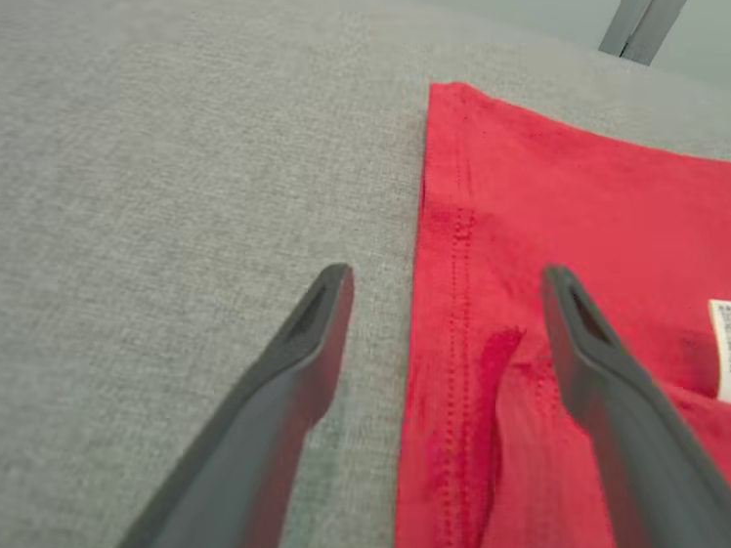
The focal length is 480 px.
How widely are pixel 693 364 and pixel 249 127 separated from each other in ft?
0.589

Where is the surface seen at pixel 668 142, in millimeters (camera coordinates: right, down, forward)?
(157, -68, 223)

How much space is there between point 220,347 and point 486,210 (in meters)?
0.098

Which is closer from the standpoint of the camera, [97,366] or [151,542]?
[151,542]

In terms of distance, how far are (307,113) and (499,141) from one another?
0.082 meters

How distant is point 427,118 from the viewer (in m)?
0.194

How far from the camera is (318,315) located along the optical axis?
9.1 cm

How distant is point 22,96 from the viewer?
0.626 ft

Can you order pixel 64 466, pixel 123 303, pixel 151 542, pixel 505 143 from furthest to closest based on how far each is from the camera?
pixel 505 143, pixel 123 303, pixel 64 466, pixel 151 542

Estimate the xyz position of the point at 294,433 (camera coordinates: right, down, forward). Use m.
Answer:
(-0.011, 0.025, 0.078)

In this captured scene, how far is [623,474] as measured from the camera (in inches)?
2.54

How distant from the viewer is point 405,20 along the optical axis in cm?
27.7

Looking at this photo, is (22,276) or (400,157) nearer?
(22,276)

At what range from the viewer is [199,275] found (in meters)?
0.146

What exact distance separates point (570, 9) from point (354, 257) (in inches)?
22.25

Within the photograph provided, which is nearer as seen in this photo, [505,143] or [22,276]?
[22,276]

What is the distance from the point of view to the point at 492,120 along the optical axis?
0.202 meters

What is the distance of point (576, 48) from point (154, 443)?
0.317 m

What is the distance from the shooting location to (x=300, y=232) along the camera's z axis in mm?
160

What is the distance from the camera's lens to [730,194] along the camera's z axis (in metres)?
0.192

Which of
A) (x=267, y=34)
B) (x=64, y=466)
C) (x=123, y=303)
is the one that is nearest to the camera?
(x=64, y=466)

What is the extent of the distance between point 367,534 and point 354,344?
0.048m

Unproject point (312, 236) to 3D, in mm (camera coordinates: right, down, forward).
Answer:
(-17, -12, 159)
